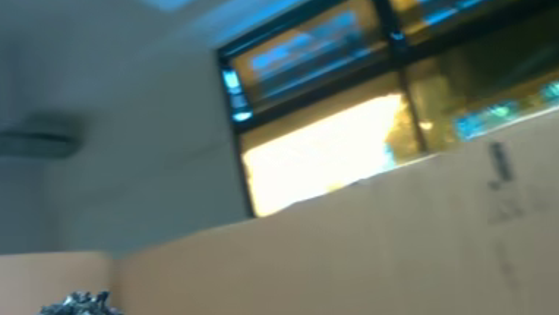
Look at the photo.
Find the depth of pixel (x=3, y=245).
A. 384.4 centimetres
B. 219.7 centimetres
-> A.
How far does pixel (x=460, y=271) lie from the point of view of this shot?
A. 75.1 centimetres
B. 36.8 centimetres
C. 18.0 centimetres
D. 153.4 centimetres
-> A.
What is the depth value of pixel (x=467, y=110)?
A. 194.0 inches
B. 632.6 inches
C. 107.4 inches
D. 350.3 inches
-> C.
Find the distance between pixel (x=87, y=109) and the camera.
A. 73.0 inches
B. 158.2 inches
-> B.
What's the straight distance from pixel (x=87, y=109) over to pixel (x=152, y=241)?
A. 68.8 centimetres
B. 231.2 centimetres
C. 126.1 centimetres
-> C.
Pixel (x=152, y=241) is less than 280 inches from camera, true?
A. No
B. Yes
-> B.
